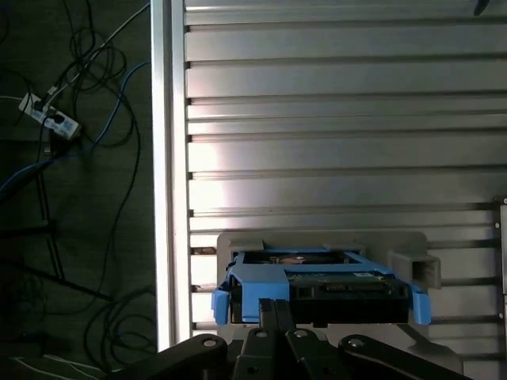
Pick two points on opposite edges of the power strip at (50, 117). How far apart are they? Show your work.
True size ≈ 23.2 cm
Endpoints: (22, 100), (76, 134)
Apparent size = √((76 - 22)² + (134 - 100)²) = 64 px
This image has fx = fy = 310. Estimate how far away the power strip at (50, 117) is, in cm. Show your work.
Depth = focal length × true size / apparent size = 310 × 23.2 / 64 = 112.4 cm
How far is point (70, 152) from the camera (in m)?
1.16
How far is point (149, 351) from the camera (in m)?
1.17
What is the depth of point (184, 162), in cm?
33.2
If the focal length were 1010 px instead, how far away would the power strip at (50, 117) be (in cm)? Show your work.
Depth = focal length × true size / apparent size = 1010 × 23.2 / 64 = 366.1 cm
